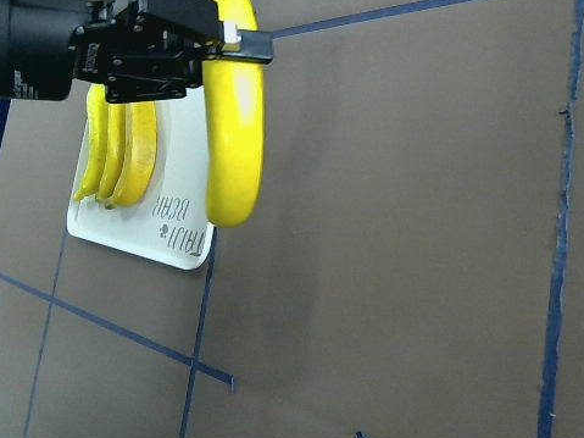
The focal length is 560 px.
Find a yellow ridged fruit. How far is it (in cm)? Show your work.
Location: (140, 114)
Edges: (125, 153), (156, 160)
Span in the image = sqrt((156 - 125)^2 + (160 - 153)^2) = 32 px
True span: about 4.2 cm
Depth = focal length * true span / span in the image = 560 * 4.2 / 32 = 73.5 cm
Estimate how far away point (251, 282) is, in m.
0.626
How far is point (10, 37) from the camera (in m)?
0.312
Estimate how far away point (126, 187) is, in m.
0.758
